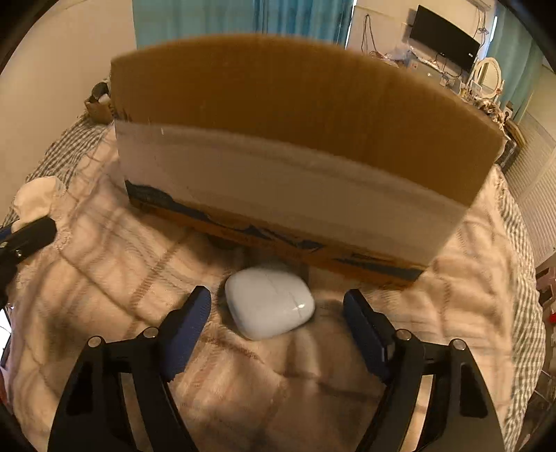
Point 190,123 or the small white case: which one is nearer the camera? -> Closer: point 190,123
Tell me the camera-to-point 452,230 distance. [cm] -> The depth is 7.7 centimeters.
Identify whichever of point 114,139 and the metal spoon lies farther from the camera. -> I can't tell, because I don't see any metal spoon.
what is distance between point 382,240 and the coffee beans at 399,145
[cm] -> I can't spot any coffee beans.
